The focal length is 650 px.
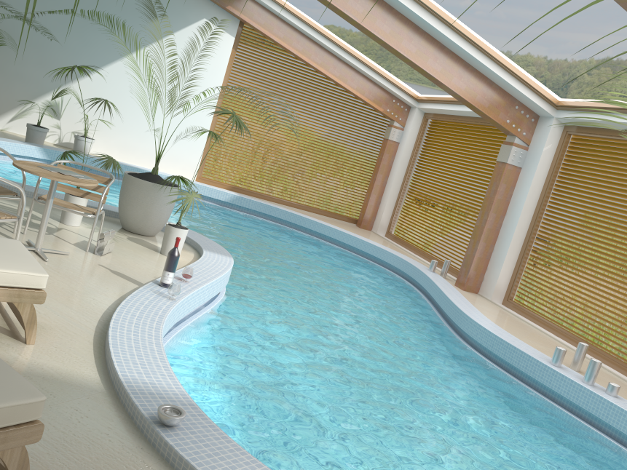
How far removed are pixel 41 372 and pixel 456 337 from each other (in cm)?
599

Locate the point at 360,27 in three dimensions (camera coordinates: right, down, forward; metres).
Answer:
(0.68, -3.03, 9.40)

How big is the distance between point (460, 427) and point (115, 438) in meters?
3.15

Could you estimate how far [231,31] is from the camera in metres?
13.9

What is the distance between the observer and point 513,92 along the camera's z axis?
9.96 metres

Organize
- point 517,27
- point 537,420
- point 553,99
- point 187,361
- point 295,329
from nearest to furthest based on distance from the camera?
point 187,361 < point 537,420 < point 295,329 < point 553,99 < point 517,27

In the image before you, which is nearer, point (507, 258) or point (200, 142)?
point (507, 258)

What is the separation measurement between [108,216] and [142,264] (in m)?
2.01

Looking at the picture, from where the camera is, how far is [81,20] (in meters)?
13.0

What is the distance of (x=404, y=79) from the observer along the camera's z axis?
20.3 meters

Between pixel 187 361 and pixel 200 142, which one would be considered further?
pixel 200 142

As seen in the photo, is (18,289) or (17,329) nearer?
(18,289)

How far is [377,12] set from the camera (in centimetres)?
929

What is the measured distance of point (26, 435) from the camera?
7.61 feet

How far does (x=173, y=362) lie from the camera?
480 cm

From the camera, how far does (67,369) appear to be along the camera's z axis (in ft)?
11.8

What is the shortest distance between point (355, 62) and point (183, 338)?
10.1 m

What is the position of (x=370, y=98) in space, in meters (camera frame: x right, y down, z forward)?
(1.30, -3.12, 14.74)

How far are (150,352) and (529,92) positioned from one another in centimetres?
780

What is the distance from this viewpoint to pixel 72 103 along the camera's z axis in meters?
13.3

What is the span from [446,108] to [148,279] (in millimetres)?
9231

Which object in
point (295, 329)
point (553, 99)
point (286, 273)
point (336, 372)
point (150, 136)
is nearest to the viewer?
point (336, 372)

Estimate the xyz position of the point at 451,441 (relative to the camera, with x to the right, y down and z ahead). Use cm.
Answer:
(105, 157, 493)
